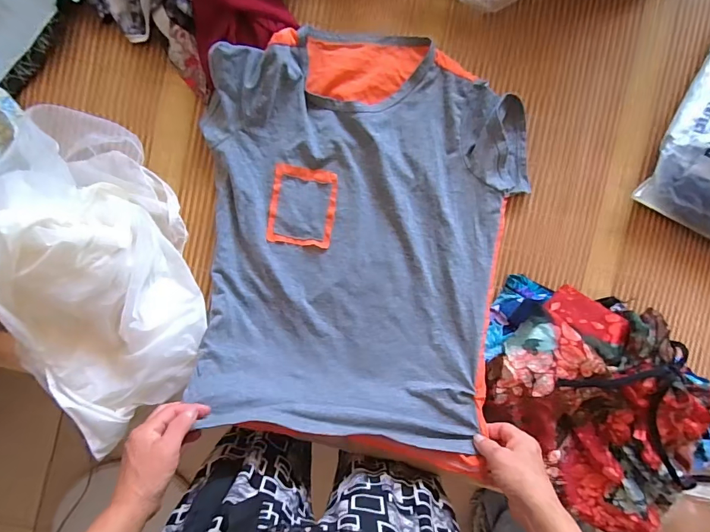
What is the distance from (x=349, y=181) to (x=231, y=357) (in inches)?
10.88

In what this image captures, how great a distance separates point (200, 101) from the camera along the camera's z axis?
21.43 inches

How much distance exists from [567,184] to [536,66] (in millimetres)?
168

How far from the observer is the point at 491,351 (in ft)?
1.707

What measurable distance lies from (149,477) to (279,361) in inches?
7.81

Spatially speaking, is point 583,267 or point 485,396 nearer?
point 485,396

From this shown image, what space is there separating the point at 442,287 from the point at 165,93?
453mm

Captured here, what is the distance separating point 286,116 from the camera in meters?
0.548

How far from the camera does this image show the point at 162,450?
0.400m

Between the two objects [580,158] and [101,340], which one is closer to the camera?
[101,340]

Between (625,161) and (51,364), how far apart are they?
0.775 metres

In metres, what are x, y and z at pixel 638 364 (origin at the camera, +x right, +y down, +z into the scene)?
(0.337, 0.118, 0.471)

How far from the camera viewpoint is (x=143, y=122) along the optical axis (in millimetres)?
550

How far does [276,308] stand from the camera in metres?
0.547

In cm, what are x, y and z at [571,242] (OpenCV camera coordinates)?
(30.0, -3.2, 55.5)

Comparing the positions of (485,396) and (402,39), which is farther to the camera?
(402,39)

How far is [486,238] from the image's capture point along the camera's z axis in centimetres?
53.9

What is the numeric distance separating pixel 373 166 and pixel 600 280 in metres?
0.353

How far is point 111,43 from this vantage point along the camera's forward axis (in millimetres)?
534

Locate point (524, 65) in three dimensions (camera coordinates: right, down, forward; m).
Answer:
(0.232, -0.274, 0.557)

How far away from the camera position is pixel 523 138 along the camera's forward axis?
0.545m
